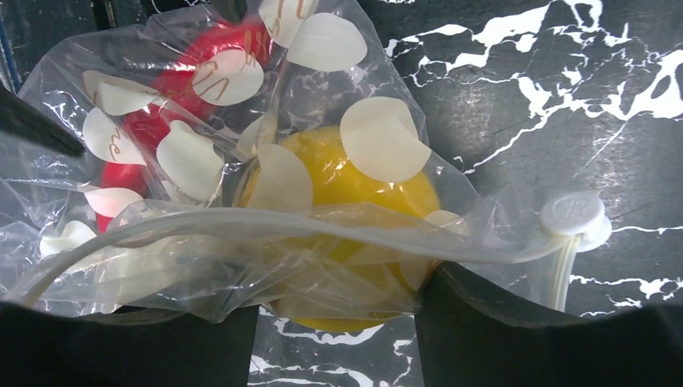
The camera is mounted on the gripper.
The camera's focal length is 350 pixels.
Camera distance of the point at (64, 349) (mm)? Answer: Roughly 44 millimetres from the viewpoint.
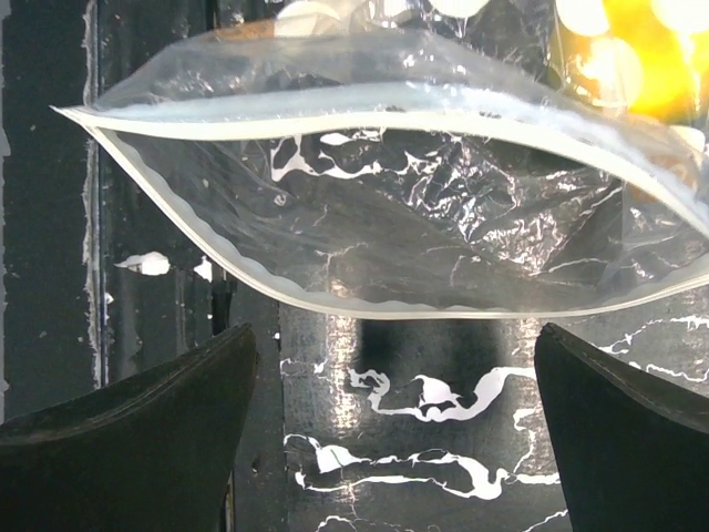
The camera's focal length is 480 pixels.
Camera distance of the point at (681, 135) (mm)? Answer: Roughly 154 millimetres from the viewpoint.
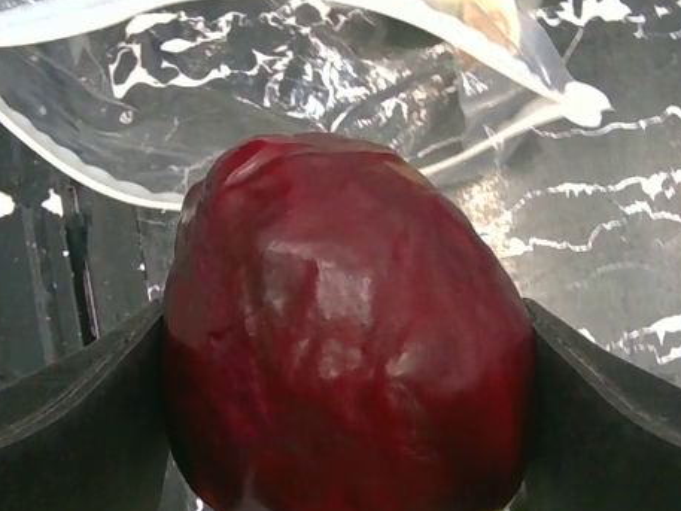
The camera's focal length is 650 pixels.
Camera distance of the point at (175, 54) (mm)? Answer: Roughly 312 millimetres from the viewpoint.
